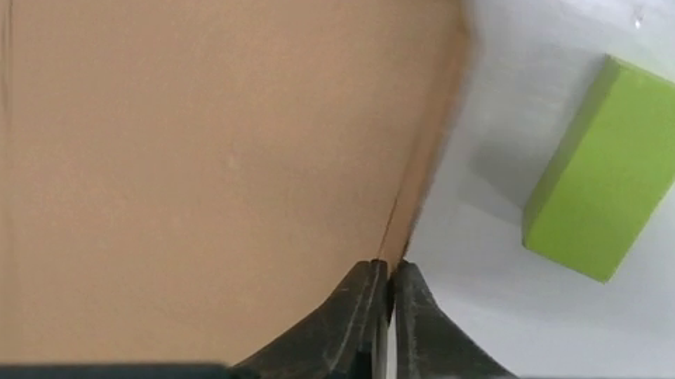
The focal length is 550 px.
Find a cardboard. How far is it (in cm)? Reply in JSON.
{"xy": [201, 127], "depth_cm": 16.7}
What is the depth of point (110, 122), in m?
0.172
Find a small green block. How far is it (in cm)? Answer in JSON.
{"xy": [632, 138], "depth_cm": 12.9}
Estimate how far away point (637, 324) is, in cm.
17.3
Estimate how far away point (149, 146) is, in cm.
17.3
